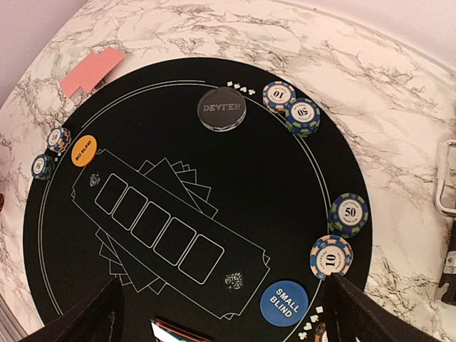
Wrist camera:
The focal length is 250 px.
1. In order to align with the blue button located at (283, 306), should the arm translate left or right?
Right.
2. Along the direction of approach, how far does the orange BIG BLIND button located at (84, 149) lie ahead of the tips in cm?
23.8 centimeters.
3. How far must you still advance to be level with the blue button located at (283, 306) in cm?
7.1 centimeters.
4. Say whether I should move up or down, in my camera's view, to point at the blue button located at (283, 306).
Down.
5. gripper to the orange BIG BLIND button located at (84, 149): go left or go right?
Left.
